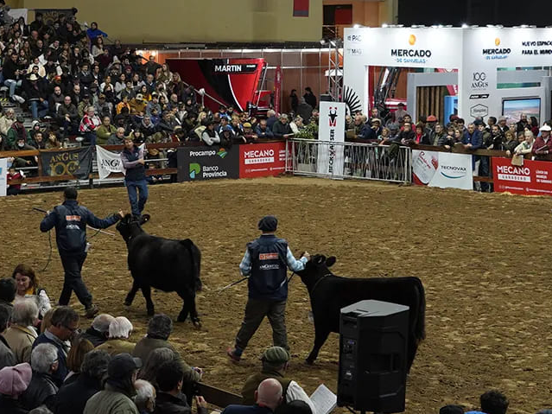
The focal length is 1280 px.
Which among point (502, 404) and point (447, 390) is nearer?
point (502, 404)

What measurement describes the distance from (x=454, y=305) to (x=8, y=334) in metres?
7.93

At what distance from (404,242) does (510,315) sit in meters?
5.36

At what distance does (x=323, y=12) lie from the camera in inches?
2056

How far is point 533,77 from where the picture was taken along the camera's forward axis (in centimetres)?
3325

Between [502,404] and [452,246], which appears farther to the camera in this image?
[452,246]

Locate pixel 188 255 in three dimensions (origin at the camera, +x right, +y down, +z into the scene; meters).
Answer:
(-1.00, 0.56, 14.73)

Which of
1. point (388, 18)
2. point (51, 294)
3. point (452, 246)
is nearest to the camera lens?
point (51, 294)

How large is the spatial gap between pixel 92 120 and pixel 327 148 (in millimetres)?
5771

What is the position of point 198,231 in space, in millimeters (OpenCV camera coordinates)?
(-1338, 418, 22144)

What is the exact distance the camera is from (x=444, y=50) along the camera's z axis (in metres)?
30.0

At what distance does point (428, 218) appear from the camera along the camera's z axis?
935 inches

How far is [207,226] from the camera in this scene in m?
22.6

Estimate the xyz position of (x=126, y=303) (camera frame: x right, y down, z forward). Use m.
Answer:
(-1.86, 1.21, 16.06)

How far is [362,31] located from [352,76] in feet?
4.04

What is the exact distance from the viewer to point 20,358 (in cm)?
957

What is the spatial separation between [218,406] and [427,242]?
475 inches

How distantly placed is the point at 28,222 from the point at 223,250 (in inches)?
179

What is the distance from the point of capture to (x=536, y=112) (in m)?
32.7

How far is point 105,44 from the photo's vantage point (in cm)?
3916

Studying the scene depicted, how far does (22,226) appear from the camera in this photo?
22.6m

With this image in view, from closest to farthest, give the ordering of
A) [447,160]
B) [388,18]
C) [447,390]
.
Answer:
[447,390], [447,160], [388,18]

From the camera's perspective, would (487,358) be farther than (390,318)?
Yes
